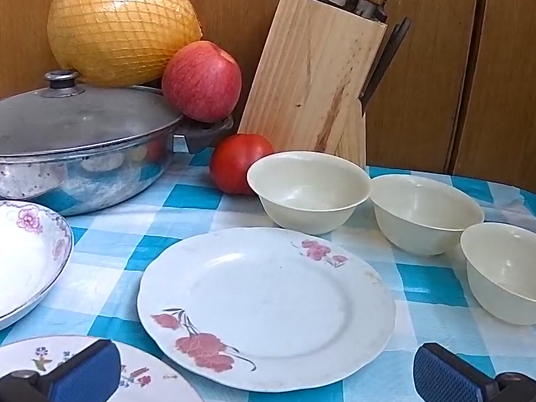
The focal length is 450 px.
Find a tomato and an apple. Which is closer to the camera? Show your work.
Tomato: pixel (241, 150), depth ≈ 44.6 cm
Apple: pixel (201, 77), depth ≈ 40.5 cm
Compare the depths: 40.5 < 44.6
Answer: apple
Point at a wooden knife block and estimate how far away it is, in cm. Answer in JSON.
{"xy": [321, 49], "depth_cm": 42.4}
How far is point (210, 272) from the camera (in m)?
0.34
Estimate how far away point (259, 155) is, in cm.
45.1
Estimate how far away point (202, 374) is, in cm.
24.0
